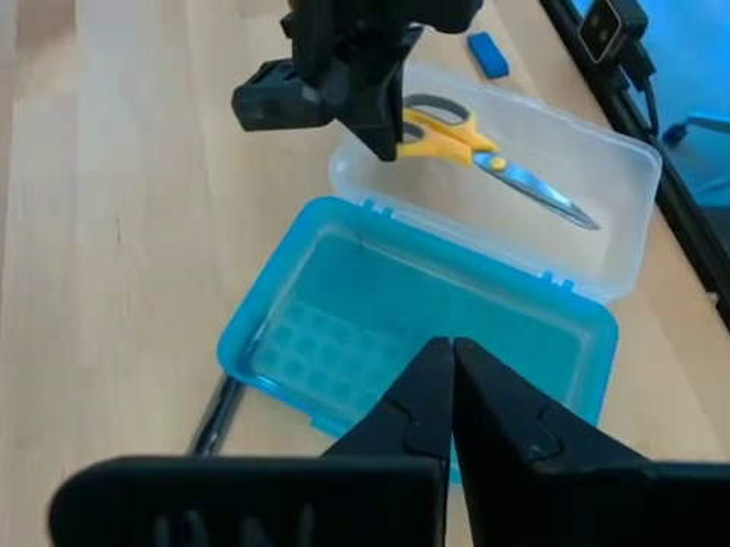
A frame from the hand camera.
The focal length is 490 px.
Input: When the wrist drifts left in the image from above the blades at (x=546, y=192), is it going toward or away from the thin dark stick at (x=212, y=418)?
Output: toward
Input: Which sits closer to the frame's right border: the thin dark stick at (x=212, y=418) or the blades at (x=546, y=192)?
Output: the blades
